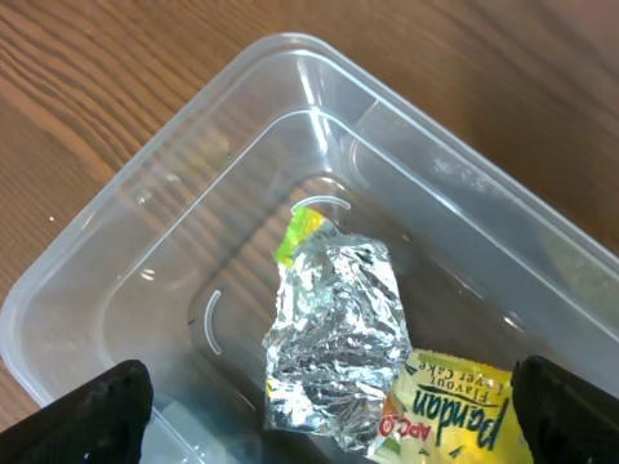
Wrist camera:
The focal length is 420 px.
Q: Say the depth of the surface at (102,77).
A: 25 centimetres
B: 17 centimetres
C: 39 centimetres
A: A: 25 centimetres
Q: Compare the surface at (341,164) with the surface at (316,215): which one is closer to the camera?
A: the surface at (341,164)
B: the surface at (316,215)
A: B: the surface at (316,215)
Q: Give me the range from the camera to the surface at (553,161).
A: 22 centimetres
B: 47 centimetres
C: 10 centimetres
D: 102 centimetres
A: A: 22 centimetres
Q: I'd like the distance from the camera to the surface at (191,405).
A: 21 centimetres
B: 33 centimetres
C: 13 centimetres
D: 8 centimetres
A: A: 21 centimetres
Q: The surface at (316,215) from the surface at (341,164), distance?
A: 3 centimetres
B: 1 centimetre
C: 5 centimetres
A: C: 5 centimetres
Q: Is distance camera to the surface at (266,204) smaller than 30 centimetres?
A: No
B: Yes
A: B: Yes
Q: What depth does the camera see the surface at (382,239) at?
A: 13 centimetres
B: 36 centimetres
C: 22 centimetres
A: C: 22 centimetres
